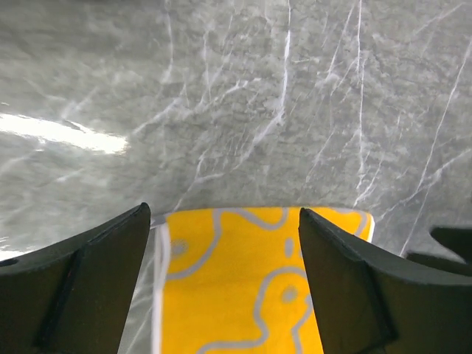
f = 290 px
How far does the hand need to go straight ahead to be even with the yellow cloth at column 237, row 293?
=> 0.6 inches
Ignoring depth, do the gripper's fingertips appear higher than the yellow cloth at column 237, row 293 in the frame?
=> yes
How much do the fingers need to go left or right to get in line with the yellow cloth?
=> right 0.3 inches
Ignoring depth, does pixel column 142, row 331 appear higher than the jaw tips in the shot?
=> no
